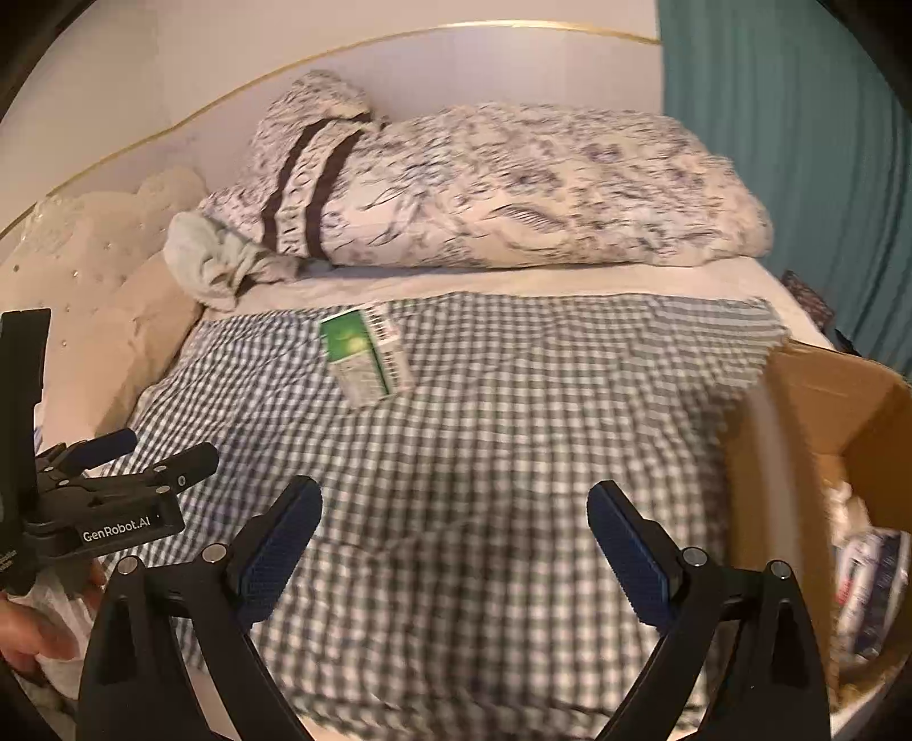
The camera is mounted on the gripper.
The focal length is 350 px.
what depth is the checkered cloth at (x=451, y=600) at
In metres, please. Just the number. 0.238
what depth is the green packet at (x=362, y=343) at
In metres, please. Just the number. 0.354
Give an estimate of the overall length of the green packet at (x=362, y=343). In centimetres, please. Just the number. 11.0
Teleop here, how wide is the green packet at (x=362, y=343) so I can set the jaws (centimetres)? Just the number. 7.8
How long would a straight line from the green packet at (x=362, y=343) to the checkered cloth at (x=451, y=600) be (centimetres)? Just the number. 25.8
